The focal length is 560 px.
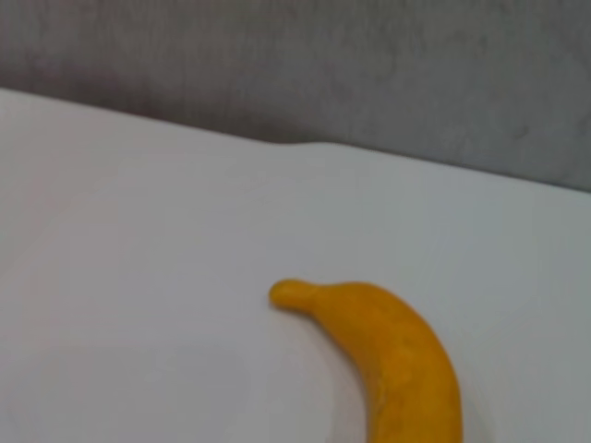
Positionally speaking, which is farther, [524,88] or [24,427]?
[524,88]

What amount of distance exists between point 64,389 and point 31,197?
6.53 inches

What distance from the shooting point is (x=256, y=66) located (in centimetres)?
47.4

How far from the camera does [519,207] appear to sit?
45.9cm

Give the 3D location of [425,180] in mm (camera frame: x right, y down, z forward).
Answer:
(105, -36, 473)

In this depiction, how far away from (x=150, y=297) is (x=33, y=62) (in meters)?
0.32

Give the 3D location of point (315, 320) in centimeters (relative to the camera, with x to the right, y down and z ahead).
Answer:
(0.9, 5.9, 33.5)

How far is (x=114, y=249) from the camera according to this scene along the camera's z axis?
1.183 feet

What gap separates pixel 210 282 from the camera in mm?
348

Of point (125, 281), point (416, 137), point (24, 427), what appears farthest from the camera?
point (416, 137)

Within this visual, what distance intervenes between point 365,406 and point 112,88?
0.38m

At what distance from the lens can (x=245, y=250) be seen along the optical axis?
1.231ft

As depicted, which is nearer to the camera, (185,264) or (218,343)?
(218,343)

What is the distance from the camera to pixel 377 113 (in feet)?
1.55

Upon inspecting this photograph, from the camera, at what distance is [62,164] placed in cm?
42.7

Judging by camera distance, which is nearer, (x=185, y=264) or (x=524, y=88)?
(x=185, y=264)

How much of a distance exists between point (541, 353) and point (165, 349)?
0.723ft

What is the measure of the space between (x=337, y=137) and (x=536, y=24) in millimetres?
176

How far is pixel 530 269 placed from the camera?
39.9 centimetres

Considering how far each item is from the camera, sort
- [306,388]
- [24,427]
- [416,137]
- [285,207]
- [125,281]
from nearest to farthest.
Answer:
[24,427] → [306,388] → [125,281] → [285,207] → [416,137]

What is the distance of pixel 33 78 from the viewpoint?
53.8 centimetres

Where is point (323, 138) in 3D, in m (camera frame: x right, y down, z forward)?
(0.020, -0.075, 0.499)

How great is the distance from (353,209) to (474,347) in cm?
14.0
